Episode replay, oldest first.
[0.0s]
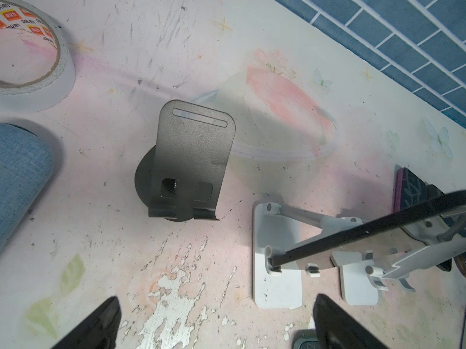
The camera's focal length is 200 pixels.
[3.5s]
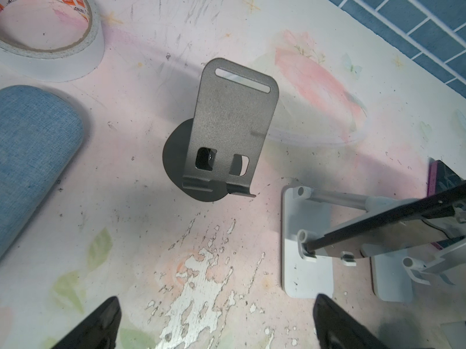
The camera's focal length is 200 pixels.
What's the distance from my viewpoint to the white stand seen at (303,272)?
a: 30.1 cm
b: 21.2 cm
b
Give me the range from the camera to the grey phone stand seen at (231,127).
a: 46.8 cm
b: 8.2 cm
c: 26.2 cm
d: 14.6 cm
d
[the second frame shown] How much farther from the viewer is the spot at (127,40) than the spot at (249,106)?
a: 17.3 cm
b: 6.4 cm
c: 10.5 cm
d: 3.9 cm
b
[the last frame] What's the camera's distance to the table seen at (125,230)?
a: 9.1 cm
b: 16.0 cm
b
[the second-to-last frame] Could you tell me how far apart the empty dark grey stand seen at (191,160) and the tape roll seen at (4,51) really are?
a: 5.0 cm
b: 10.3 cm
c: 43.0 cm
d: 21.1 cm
d
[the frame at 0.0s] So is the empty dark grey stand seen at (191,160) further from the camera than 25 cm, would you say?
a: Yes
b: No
b
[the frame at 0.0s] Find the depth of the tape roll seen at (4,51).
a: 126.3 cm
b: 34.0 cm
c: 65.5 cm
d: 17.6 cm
d
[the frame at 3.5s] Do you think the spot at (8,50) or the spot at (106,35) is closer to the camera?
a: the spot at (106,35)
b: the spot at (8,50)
b
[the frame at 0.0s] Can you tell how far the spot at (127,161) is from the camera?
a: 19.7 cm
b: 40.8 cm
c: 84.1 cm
a
